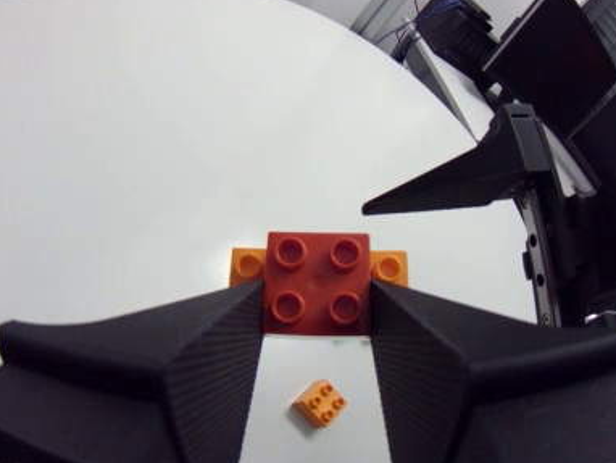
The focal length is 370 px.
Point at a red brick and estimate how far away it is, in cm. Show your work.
Location: (316, 281)
Endpoints: (316, 233), (316, 334)
Apparent span = 334 - 233 = 101 px
Real span ≈ 3.1 cm
Depth = focal length * real span / apparent span = 370 * 3.1 / 101 = 11.4 cm
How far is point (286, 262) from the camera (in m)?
0.111
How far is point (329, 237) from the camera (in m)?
0.113
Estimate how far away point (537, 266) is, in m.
0.149
